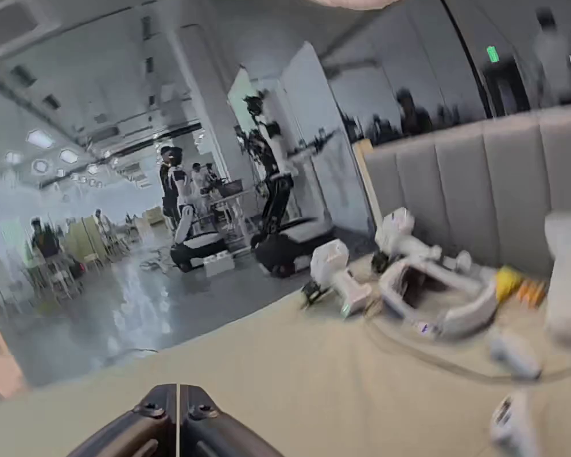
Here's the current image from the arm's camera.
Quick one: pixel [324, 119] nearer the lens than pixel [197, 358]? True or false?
False
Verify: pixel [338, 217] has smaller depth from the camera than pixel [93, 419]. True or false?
False
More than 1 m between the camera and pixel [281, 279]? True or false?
True
